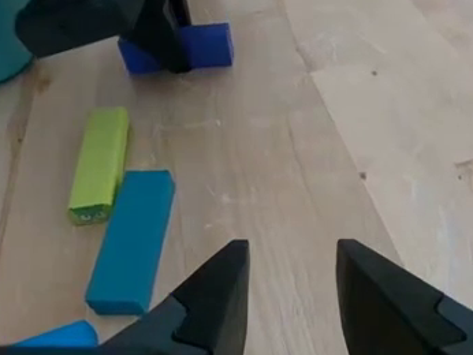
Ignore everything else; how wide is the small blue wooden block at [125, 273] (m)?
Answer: Somewhere near 0.027 m.
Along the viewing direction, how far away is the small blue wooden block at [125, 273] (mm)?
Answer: Roughly 192 mm.
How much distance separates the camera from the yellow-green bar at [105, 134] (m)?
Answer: 0.255 m or so.
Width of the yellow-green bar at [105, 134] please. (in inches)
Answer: 1.0 in, roughly.
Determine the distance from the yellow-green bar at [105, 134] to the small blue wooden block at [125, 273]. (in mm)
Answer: About 96 mm apart.
